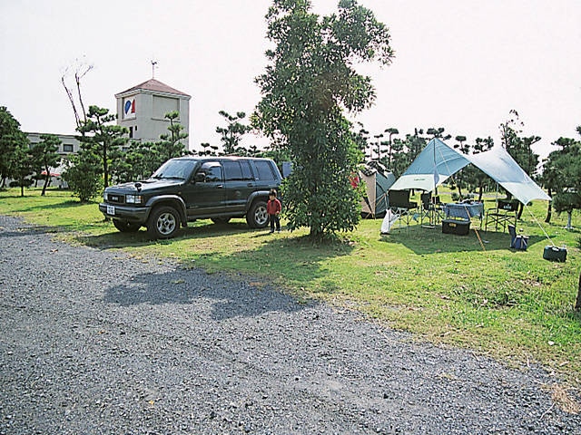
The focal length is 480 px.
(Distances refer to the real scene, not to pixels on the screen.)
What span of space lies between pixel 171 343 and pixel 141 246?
5932 millimetres

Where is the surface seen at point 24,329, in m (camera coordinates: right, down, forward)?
(-2.65, 1.12, 4.80)

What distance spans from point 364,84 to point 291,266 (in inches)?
170

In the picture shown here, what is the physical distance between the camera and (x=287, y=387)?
142 inches

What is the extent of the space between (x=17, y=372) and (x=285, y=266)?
4762mm

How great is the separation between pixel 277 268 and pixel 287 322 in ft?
9.04

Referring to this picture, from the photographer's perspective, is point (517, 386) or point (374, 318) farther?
point (374, 318)

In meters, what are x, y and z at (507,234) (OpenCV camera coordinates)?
(5.66, 0.44, 12.61)

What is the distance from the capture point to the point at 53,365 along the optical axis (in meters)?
3.92

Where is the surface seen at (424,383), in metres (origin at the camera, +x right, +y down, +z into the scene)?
(1.03, 1.28, 3.69)

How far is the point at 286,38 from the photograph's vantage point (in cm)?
998

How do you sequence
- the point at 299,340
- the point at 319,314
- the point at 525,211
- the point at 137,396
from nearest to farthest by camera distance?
the point at 137,396, the point at 299,340, the point at 319,314, the point at 525,211

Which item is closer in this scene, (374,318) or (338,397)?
(338,397)

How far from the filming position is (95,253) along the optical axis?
9156 mm

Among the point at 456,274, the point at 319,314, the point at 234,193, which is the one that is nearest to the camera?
the point at 319,314

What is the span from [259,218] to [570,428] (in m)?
10.1

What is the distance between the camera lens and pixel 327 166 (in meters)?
10.3

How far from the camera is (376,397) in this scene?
3.47m

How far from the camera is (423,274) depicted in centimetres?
748

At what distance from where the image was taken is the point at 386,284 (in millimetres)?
6773

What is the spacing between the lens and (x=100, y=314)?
5.30 metres

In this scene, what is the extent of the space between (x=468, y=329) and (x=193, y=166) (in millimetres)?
8213

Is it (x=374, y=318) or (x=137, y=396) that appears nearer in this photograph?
(x=137, y=396)
